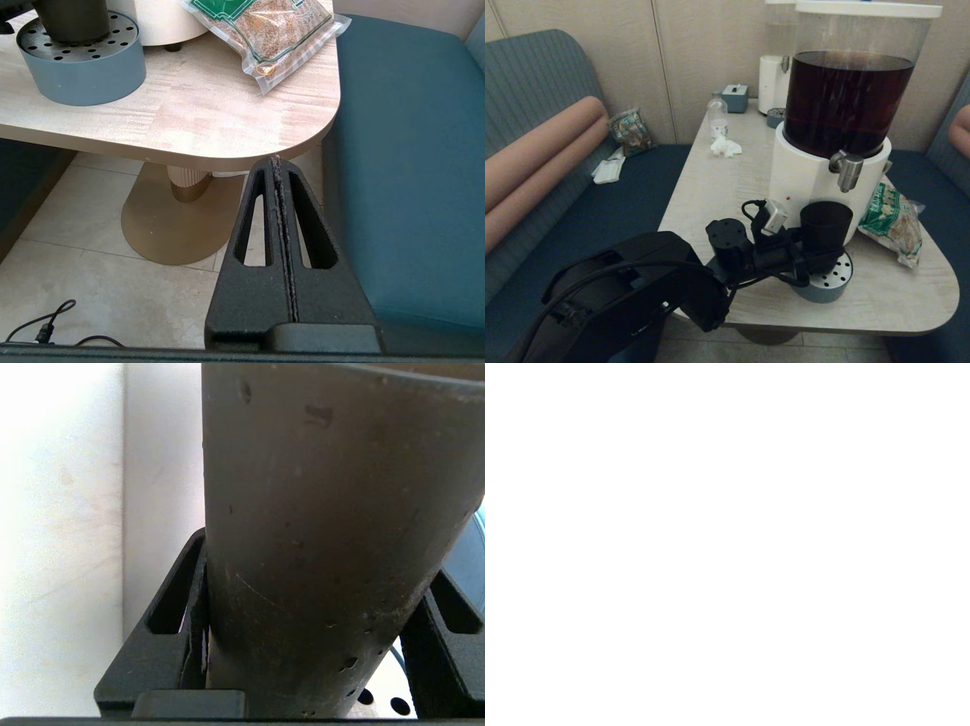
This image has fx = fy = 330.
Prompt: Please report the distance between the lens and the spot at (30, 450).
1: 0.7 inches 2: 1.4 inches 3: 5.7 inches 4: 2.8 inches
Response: 4

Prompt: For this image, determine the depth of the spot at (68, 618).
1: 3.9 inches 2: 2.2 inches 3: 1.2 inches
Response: 1

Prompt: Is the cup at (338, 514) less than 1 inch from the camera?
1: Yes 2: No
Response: 2

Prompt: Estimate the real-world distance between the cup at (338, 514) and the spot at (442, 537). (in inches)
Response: 0.9 inches

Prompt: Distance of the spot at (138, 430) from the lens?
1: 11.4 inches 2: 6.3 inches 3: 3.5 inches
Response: 3

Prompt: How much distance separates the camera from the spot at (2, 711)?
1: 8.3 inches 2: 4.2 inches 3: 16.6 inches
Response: 2

